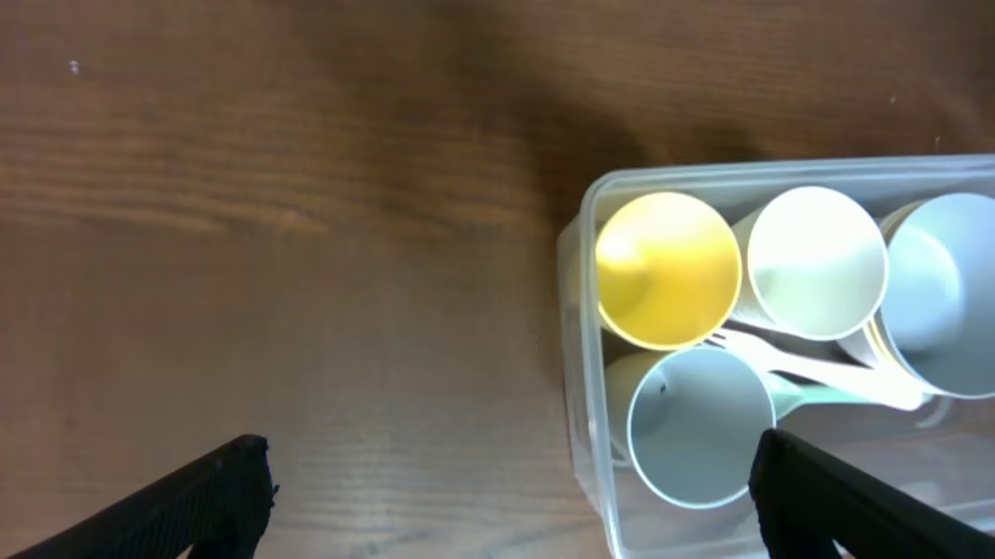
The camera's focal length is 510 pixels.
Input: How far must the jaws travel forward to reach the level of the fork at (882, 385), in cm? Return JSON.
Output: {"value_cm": 19.8}
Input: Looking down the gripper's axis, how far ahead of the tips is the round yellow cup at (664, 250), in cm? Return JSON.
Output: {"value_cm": 19.4}
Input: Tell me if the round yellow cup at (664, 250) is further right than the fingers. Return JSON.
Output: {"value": true}
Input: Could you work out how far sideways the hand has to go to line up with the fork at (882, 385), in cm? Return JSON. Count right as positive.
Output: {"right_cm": 25.3}
